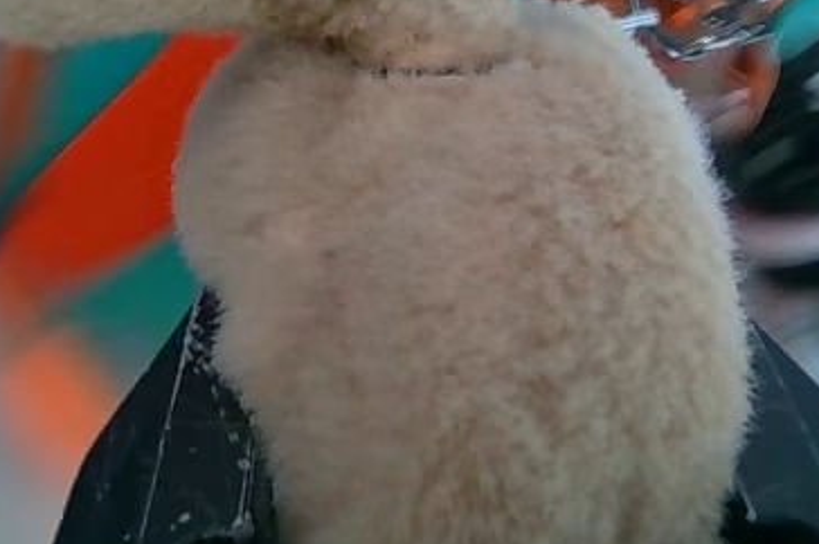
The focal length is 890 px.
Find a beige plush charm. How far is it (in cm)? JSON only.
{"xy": [464, 329], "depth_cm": 5.9}
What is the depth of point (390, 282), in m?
0.06
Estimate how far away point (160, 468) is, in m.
0.06
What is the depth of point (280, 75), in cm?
7.1
